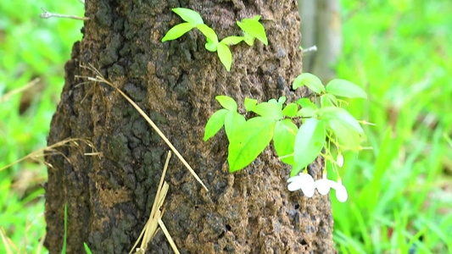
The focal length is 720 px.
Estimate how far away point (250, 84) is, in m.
0.595
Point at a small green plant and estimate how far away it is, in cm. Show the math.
Pixel: (292, 137)
Edge pixels: (204, 134), (362, 129)
Span in pixels = sqrt((362 - 204)^2 + (134 - 129)^2) = 158 px
Physical span: about 11.7 cm
Distance from the camera = focal length * physical span / span in pixels = 720 * 11.7 / 158 = 53.3 cm
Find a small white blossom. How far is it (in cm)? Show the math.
Pixel: (332, 184)
Edge pixels: (315, 181), (348, 196)
Span in pixels = sqrt((348 - 315)^2 + (196 - 181)^2) = 36 px
Physical span: about 2.7 cm
Distance from the camera = focal length * physical span / span in pixels = 720 * 2.7 / 36 = 54.0 cm
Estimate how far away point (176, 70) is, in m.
0.585
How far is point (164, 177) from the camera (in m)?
0.606
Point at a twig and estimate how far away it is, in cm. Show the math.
Pixel: (58, 15)
Edge pixels: (39, 14), (88, 19)
Span in pixels = sqrt((88 - 39)^2 + (19 - 14)^2) = 49 px
Physical span: about 4.2 cm
Distance from the camera = focal length * physical span / span in pixels = 720 * 4.2 / 49 = 61.7 cm
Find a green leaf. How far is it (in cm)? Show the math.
Pixel: (308, 144)
Edge pixels: (294, 175), (317, 119)
Span in pixels = sqrt((317 - 294)^2 + (175 - 119)^2) = 61 px
Physical span: about 4.2 cm
Distance from the camera = focal length * physical span / span in pixels = 720 * 4.2 / 61 = 49.6 cm
